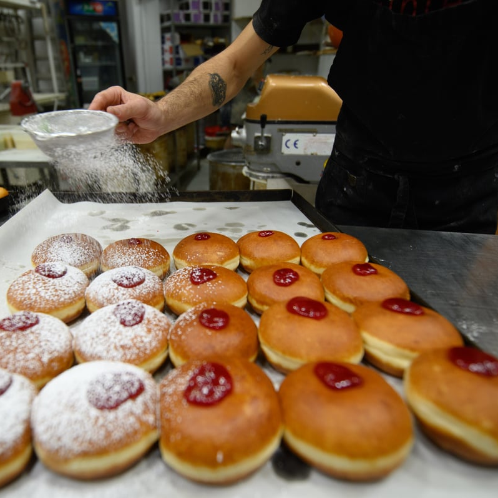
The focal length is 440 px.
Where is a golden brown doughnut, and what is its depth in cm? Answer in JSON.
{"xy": [478, 405], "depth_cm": 25.2}
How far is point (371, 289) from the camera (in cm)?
36.0
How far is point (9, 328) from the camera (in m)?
0.33
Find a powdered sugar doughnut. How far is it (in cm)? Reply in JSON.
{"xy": [95, 419], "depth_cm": 27.0}
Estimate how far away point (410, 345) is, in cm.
30.3
